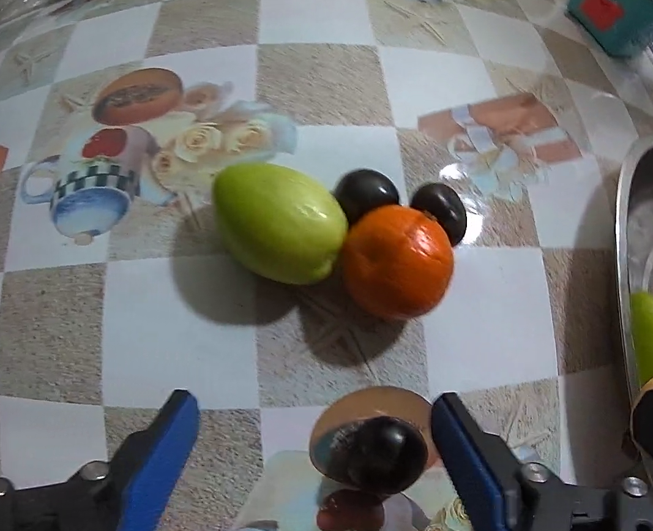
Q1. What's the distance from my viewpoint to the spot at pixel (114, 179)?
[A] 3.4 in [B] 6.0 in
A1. B

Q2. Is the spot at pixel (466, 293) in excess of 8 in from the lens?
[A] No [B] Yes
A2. A

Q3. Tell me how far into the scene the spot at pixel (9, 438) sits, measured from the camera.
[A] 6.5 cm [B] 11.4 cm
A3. B

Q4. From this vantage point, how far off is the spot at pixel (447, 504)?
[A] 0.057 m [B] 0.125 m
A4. B

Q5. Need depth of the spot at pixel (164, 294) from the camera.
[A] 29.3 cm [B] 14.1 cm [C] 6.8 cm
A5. B

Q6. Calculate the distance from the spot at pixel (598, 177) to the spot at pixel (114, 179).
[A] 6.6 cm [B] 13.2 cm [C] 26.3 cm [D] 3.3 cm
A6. C

